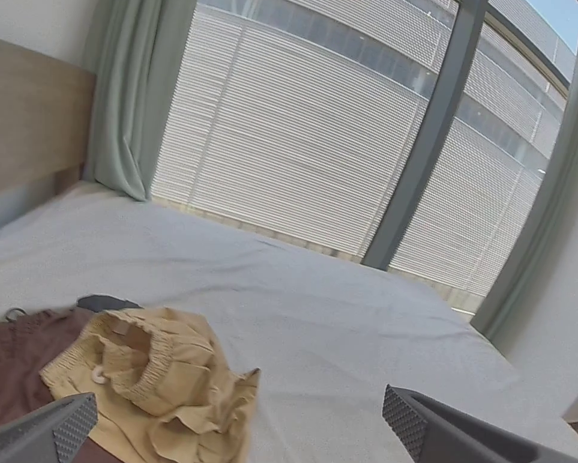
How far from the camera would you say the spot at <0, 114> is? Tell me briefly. Around 53 cm.
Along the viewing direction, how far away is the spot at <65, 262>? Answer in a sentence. Its depth is about 61 cm.
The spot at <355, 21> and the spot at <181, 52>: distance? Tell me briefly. 87 cm or so.
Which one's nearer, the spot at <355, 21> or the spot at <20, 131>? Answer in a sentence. The spot at <20, 131> is closer.
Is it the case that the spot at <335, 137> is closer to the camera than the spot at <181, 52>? No.
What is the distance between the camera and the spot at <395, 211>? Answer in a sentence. It's about 171 cm away.
